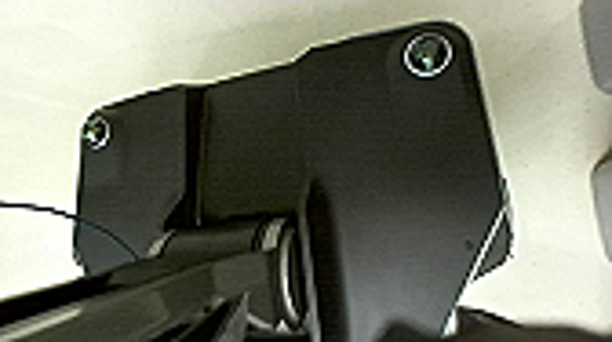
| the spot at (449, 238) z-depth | 37.5 cm. |
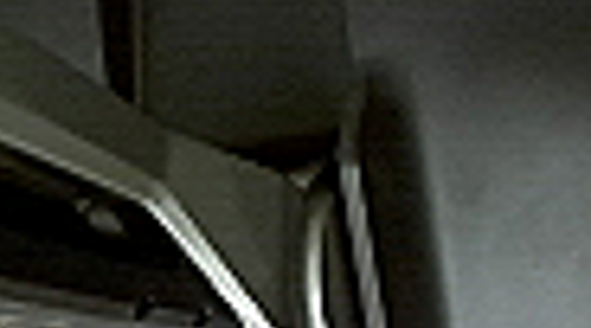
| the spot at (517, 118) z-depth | 31.3 cm. |
